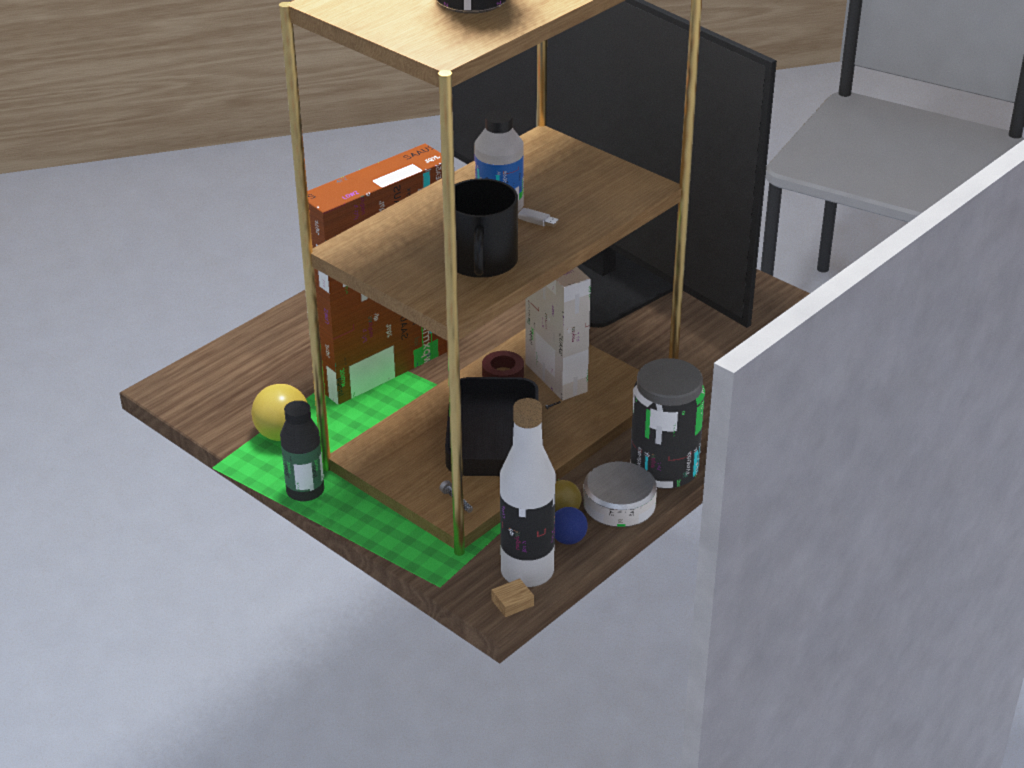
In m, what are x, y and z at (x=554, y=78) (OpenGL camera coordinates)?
(0.056, 0.404, -2.297)

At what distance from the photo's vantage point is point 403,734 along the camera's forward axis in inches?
116.13

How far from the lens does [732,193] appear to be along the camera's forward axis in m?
2.122

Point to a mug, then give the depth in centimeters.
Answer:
(486, 227), 183.1 centimeters

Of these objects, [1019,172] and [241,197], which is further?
[241,197]

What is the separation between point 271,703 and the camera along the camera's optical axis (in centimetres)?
300.7

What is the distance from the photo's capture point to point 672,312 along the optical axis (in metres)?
2.124

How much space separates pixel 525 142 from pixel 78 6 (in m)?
2.482

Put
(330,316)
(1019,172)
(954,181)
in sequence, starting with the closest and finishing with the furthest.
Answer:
(1019,172) < (330,316) < (954,181)

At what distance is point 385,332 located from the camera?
2191 mm

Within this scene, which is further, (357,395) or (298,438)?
(357,395)

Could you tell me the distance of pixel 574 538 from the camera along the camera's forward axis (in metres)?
1.967

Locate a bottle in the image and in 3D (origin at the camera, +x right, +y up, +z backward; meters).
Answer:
(527,501), at (0.017, -0.126, -1.857)

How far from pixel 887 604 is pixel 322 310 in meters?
0.757

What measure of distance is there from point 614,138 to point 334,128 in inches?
97.75

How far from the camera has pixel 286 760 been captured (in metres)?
2.905

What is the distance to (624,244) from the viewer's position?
232.8 cm

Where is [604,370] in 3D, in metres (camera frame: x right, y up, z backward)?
(0.119, 0.017, -2.224)

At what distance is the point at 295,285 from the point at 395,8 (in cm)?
235.1
